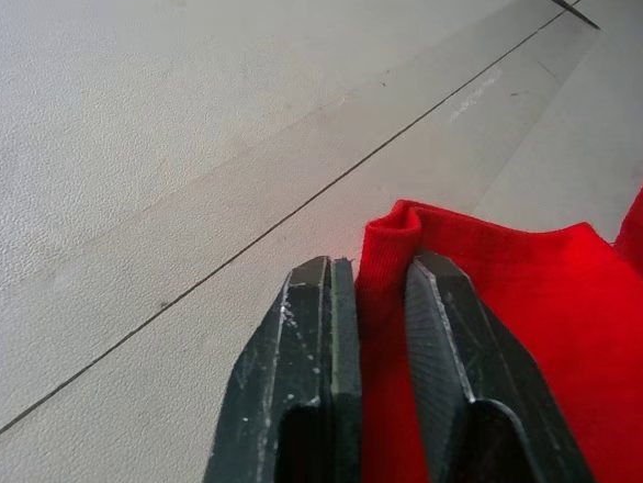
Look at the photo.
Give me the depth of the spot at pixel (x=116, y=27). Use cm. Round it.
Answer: 13 centimetres
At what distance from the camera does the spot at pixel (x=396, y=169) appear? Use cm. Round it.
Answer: 14 centimetres
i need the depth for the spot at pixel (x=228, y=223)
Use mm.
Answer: 106 millimetres
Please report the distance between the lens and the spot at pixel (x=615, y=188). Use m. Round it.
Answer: 0.19 metres
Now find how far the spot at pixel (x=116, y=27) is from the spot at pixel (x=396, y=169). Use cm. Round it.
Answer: 9 centimetres
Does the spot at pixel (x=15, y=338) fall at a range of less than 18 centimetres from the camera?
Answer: yep
